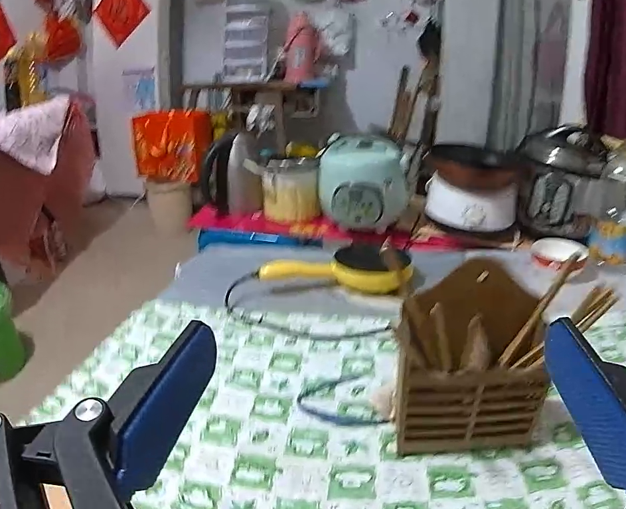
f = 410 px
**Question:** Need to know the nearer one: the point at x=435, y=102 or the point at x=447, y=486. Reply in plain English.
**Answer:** From the camera's viewpoint, the closer of the point at x=435, y=102 and the point at x=447, y=486 is the point at x=447, y=486.

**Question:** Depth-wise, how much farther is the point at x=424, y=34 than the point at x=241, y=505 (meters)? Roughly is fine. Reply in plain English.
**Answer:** Measured from the camera, the point at x=424, y=34 sits behind the point at x=241, y=505 by 1.7 metres.

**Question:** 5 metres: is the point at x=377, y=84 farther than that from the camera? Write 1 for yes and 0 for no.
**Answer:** 0

